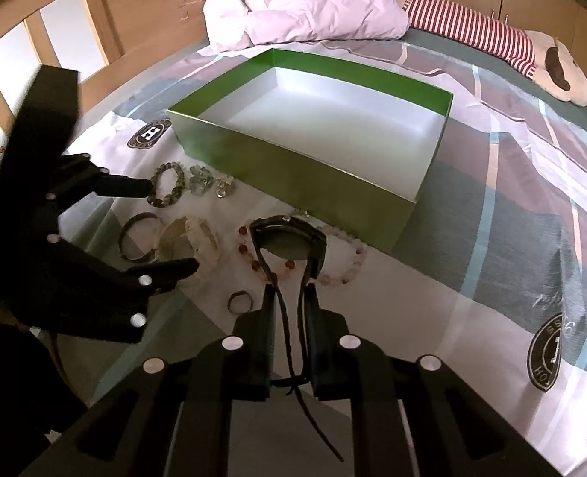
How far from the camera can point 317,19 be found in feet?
1.514

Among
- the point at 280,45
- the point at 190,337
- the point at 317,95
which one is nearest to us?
the point at 190,337

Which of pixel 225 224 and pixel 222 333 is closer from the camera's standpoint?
pixel 222 333

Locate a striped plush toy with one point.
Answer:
[509, 46]

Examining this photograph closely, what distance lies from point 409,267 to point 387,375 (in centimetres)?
17.0

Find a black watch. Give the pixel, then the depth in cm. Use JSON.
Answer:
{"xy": [289, 238], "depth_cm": 11.9}

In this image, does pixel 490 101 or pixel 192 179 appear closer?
pixel 192 179

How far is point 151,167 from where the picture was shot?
294mm

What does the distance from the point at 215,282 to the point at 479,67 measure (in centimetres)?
78.8

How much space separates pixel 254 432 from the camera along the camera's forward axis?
0.495 feet

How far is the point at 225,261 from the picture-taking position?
22.7 cm

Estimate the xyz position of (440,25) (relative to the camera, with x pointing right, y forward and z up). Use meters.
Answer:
(0.521, 0.581, 0.736)

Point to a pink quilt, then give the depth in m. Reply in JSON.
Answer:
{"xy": [300, 7], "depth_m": 0.452}

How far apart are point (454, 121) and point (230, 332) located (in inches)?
16.28

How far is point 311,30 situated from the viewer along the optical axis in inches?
18.88

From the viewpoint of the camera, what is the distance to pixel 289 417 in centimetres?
15.7

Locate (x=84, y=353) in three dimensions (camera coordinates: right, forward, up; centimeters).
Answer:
(-20.6, 18.1, -11.8)

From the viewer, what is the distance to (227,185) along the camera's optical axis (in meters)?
0.272

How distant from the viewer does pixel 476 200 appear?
0.241m

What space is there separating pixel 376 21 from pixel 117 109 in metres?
0.655
